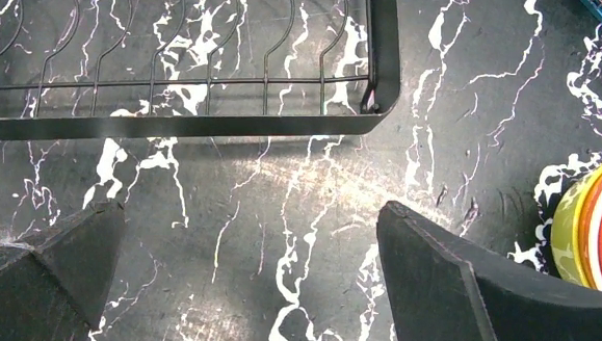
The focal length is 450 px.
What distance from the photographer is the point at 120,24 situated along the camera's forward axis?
302 millimetres

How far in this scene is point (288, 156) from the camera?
0.977ft

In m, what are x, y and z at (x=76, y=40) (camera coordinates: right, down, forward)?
(-0.156, -0.090, 0.298)

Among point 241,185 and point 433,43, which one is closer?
point 241,185

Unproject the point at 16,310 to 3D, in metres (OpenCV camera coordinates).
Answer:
(-0.055, 0.027, 0.084)

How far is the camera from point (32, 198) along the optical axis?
0.929 feet

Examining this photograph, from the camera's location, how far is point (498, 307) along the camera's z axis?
0.076m

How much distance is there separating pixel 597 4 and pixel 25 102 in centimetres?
39.2

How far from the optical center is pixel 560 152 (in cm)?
31.0

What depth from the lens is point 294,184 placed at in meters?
0.296

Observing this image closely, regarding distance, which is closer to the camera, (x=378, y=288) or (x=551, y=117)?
(x=378, y=288)

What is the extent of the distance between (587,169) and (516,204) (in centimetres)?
5.5

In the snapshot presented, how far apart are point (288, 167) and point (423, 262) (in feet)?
0.635

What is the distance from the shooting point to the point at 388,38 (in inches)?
10.19

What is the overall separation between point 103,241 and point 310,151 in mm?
184

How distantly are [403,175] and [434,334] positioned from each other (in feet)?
0.669

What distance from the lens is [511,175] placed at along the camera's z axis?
30.6cm

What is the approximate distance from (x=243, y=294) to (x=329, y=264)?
5.7 cm

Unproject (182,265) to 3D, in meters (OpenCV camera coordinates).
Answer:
(-0.076, 0.060, 0.284)

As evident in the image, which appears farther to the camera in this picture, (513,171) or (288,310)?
(513,171)

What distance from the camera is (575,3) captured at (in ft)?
1.067
